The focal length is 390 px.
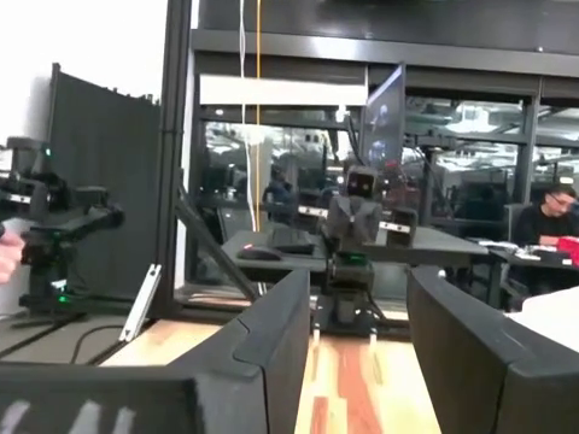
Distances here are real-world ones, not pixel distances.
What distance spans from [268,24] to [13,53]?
2009mm

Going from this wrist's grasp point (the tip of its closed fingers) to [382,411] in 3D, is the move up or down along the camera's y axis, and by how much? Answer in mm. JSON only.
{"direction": "down", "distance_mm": 236}

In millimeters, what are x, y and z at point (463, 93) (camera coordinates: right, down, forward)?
(1649, -1170, 3538)

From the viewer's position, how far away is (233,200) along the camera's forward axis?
12.456 feet

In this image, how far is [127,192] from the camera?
10.676 feet

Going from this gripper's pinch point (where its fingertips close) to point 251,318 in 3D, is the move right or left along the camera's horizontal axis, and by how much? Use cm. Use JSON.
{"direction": "left", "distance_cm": 2.9}

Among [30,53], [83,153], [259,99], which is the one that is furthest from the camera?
[259,99]

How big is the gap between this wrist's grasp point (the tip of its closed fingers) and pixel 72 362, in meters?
0.620

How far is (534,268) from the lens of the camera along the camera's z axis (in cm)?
255.9

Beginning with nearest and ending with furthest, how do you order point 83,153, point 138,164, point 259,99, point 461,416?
point 461,416
point 83,153
point 138,164
point 259,99

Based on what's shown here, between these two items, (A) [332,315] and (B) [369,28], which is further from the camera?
(B) [369,28]

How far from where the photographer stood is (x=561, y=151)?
3.419 metres

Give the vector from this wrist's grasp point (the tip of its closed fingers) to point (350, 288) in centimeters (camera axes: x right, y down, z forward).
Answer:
(10.0, 12.3, 65.6)

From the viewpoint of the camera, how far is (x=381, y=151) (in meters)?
1.419

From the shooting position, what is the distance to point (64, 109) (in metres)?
2.921

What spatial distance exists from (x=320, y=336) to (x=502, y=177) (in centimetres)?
344.0

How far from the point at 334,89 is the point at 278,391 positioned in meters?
3.814

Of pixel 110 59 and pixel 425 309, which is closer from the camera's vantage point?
pixel 425 309

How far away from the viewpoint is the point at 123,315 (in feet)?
2.639

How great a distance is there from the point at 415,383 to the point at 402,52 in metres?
3.543

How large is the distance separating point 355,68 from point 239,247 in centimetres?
294.9

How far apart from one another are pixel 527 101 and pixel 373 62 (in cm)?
150.8

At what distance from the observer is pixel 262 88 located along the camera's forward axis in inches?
147.59

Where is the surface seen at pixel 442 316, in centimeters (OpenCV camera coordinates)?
(3.2, 2.1, 7.8)

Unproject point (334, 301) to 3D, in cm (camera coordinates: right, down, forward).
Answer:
(9.2, 17.0, 77.2)

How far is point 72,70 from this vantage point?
2.979 meters

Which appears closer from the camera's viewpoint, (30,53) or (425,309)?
(425,309)
